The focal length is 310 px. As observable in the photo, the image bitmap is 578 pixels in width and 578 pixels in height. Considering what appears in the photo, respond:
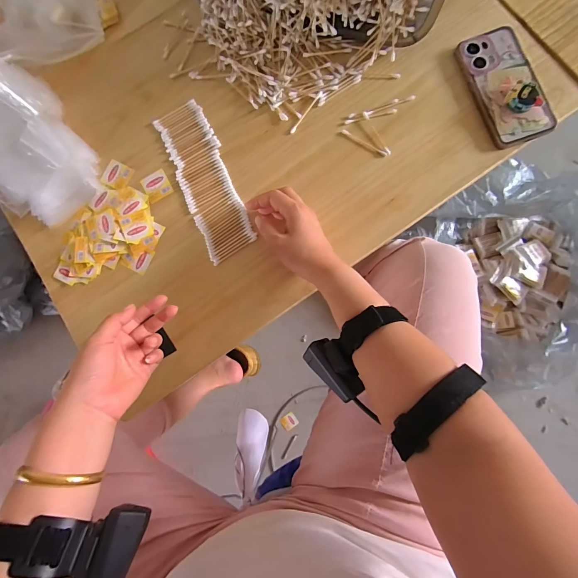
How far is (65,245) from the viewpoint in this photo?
0.468 m

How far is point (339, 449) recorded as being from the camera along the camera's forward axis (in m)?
0.359

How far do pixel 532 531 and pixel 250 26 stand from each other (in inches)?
23.79

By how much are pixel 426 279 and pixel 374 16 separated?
374 millimetres

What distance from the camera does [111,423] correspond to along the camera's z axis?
30.5cm

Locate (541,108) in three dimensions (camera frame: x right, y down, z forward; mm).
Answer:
(332, -238, 408)

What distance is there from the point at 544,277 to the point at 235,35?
82.1 centimetres

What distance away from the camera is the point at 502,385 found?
31.07 inches

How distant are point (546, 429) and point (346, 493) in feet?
2.771

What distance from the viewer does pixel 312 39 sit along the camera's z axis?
445 millimetres

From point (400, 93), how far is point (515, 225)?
0.564 m

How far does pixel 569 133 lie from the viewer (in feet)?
3.049

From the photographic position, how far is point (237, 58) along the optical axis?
1.507ft

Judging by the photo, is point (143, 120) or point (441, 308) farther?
point (143, 120)

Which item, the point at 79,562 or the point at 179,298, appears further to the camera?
the point at 179,298

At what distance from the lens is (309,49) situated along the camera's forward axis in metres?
0.451

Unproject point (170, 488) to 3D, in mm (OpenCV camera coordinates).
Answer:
(-167, 279, 434)

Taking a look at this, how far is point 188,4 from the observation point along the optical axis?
48.5 cm

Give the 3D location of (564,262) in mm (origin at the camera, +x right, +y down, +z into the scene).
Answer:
(658, -64, 740)

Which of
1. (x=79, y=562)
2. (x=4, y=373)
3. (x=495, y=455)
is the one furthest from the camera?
(x=4, y=373)

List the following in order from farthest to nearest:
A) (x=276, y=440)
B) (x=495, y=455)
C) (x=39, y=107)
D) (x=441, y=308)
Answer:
(x=276, y=440), (x=39, y=107), (x=441, y=308), (x=495, y=455)

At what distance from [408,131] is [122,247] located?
44.1 cm

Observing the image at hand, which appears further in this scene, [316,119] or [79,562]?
[316,119]
